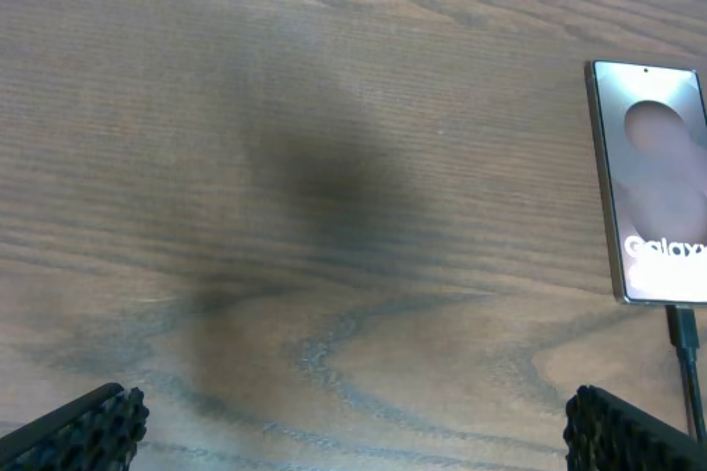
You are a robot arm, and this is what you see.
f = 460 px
**Question:** distance left right from fingers to the phone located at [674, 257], in m?
**Answer:** right: 0.191 meters

**Question:** What's the approach-axis offset to the phone from the fingertips, in m?
**Answer:** approx. 0.170 meters

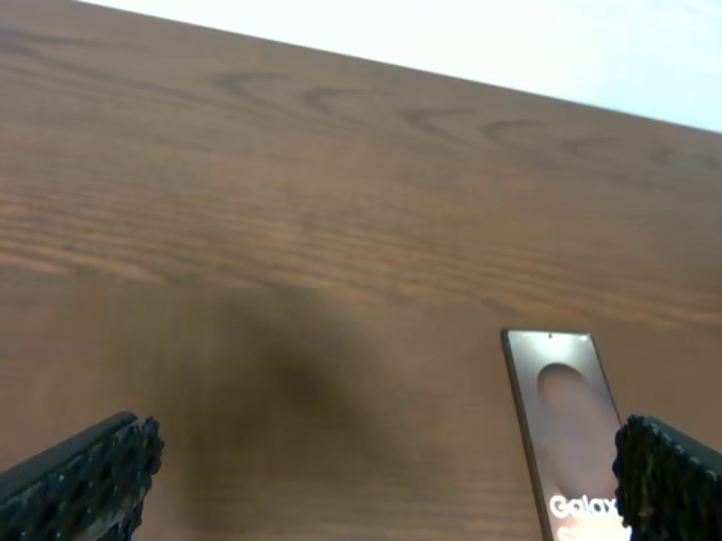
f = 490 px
**Question:** distance left right from fingers to the phone, in m?
**Answer:** right: 0.131 meters

**Question:** What's the approach-axis offset to the phone from the fingertips, in m?
**Answer:** approx. 0.196 meters

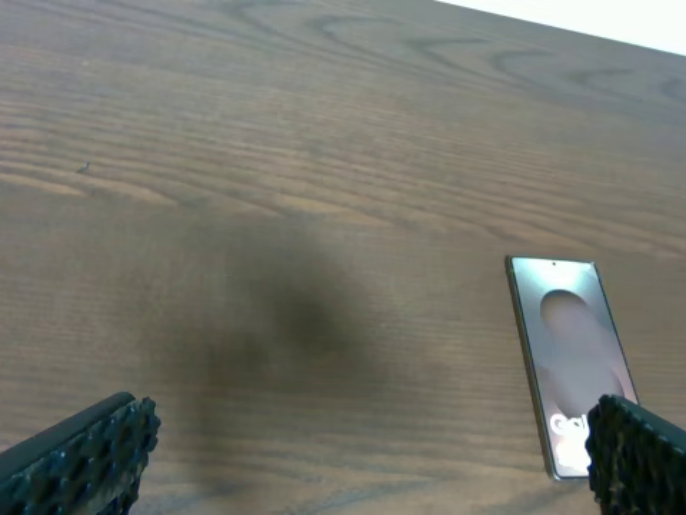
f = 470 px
**Question:** distance left right from fingers to the phone, in m?
**Answer:** right: 0.147 meters

**Question:** What's the approach-axis offset to the phone from the fingertips, in m?
**Answer:** approx. 0.194 meters

